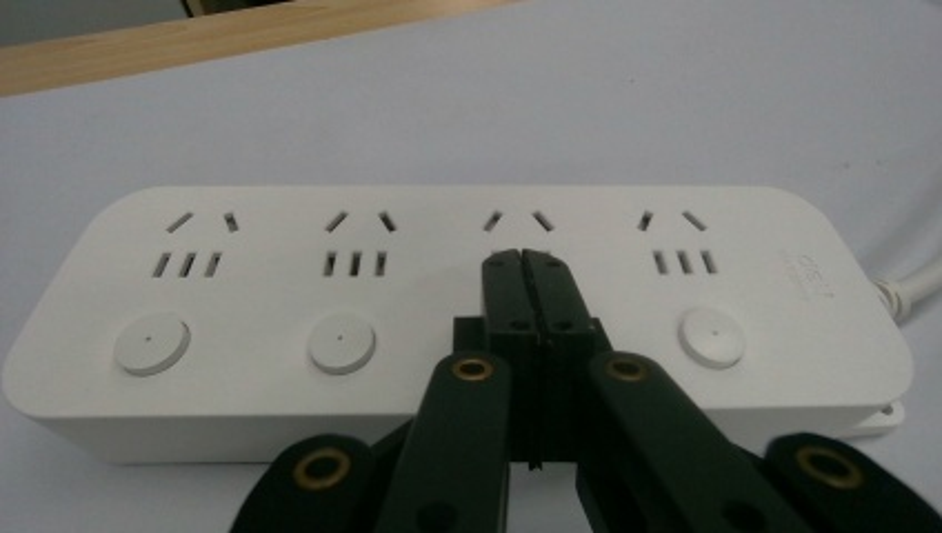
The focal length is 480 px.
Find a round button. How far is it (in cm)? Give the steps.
Pixel: (712, 332)
Endpoints: (680, 338), (743, 338)
Size in the image = 743 - 680 = 63 px
True size ≈ 1.4 cm
Depth = focal length × true size / size in the image = 480 × 1.4 / 63 = 10.7 cm
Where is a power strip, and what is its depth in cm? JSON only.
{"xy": [236, 329], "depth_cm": 10.9}
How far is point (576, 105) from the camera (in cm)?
21.6
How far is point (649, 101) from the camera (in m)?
0.219
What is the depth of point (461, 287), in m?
0.118
